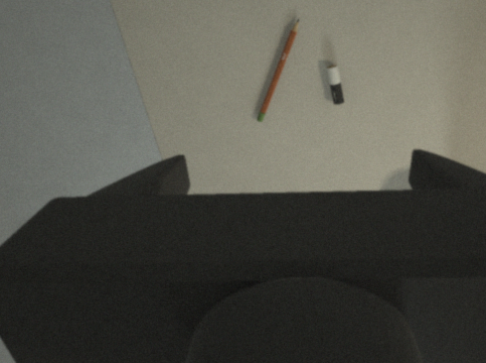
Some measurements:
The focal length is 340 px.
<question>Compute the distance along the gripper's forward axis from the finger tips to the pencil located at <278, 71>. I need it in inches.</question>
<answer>11.5</answer>
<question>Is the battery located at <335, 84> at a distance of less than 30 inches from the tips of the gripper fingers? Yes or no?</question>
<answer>yes</answer>
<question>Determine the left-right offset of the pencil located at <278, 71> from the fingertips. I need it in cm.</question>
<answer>2.1 left</answer>
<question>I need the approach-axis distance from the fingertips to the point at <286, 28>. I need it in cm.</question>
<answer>30.0</answer>
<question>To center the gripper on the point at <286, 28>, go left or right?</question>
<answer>left</answer>
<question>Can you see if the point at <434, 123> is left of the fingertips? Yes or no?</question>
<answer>no</answer>
